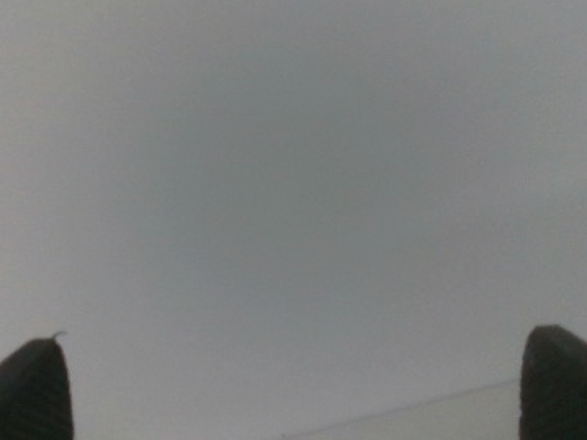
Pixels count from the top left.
Q1. Which of the two, the surface at x=370, y=424 or the surface at x=40, y=197, is further from the camera?
A1. surface at x=370, y=424

Q2. What is the depth value of the surface at x=172, y=7, in inches?
A2. 20.5

Q3. Could you tell me how far apart the surface at x=280, y=182 and the surface at x=172, y=7 really are, in inches?
A3. 6.2

Q4. Estimate the true distance between the surface at x=40, y=197 and the surface at x=177, y=121. Use inches.
A4. 4.8

